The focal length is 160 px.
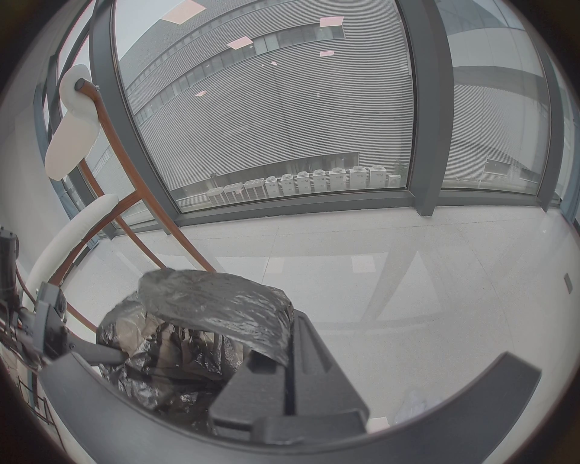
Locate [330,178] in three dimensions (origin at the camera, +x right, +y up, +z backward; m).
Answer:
(0.198, 0.256, -0.710)

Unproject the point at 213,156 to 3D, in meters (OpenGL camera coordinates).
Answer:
(-0.385, 0.391, -0.703)

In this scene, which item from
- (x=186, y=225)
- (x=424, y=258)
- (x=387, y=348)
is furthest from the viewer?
(x=186, y=225)

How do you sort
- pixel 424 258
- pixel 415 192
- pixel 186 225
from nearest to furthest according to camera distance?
1. pixel 424 258
2. pixel 415 192
3. pixel 186 225

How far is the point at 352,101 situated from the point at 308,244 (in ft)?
1.938

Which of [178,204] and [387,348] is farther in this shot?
[178,204]

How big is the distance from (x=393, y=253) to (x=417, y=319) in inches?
8.99

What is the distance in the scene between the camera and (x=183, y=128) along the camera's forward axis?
0.606 meters

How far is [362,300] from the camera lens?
38.7 cm

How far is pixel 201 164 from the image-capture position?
741 mm

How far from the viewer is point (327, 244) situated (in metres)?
0.571

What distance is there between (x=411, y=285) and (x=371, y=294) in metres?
0.132

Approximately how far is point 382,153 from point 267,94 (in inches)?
21.39

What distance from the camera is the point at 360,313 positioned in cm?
36.3

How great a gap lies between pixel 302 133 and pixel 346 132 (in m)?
0.181

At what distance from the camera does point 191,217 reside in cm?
91.7

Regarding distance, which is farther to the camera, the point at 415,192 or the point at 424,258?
the point at 415,192

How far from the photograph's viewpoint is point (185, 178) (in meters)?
0.810

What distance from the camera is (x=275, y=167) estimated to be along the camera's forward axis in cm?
71.6

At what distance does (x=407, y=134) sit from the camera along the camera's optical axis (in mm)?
498

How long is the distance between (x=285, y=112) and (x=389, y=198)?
0.587 metres

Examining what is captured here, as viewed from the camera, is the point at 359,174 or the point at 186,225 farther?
the point at 186,225

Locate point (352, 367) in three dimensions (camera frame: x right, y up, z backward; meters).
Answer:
(0.143, -0.302, -0.270)
